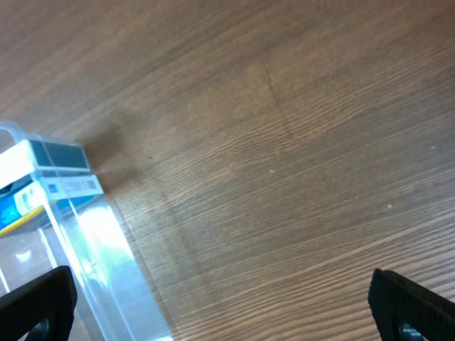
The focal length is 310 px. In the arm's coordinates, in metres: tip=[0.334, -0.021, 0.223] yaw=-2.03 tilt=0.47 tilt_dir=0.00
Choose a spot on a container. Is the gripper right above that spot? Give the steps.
Container: pixel (76, 240)
Where the gripper would land: (280, 201)
Offset right in the image ~ -0.201 m
Offset up in the image ~ -0.039 m
Image right, in the arm's axes = (cos(yaw), sin(yaw)) = (cos(-2.03), sin(-2.03)) = (-0.443, -0.896)
Image up, in the arm's axes = (-sin(yaw), cos(yaw)) = (0.896, -0.443)
Move = offset right * image right + offset up * image up = -0.201 * (-0.443, -0.896) + (-0.039) * (0.896, -0.443) = (0.054, 0.197) m
New position = tip + move = (0.334, -0.021) + (0.054, 0.197) = (0.388, 0.176) m
Length of the move = sqrt(0.054**2 + 0.197**2) = 0.204 m
Lined up (within 0.02 m)? 0.204 >= 0.02, so no
